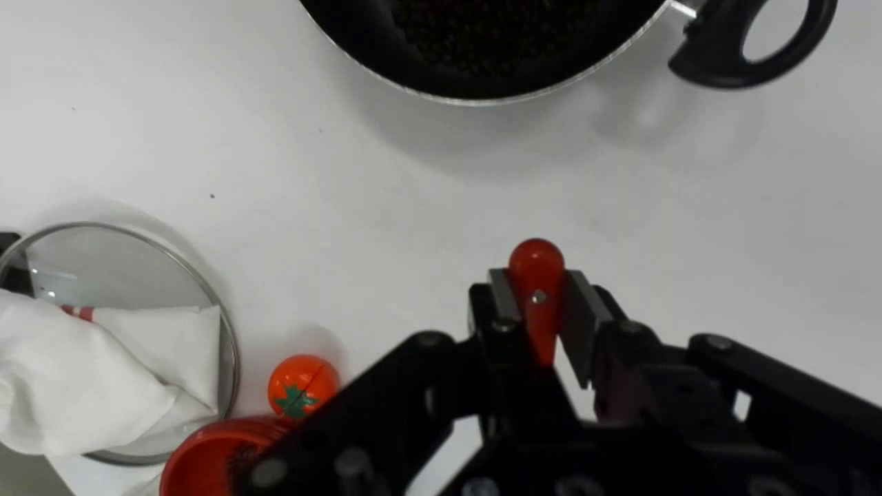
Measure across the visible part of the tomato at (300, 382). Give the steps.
Real size ≈ 6.3 cm
Edge pixels: (271, 406), (328, 362)
Apparent size = √((328 − 271)² + (406 − 362)²) = 72 px
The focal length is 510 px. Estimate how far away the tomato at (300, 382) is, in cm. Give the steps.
Depth = focal length × real size / apparent size = 510 × 6.3 / 72 = 44.6 cm
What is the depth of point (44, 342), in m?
0.41
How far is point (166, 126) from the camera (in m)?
0.43
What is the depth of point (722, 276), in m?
0.39
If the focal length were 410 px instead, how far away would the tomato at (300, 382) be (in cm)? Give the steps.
Depth = focal length × real size / apparent size = 410 × 6.3 / 72 = 35.9 cm
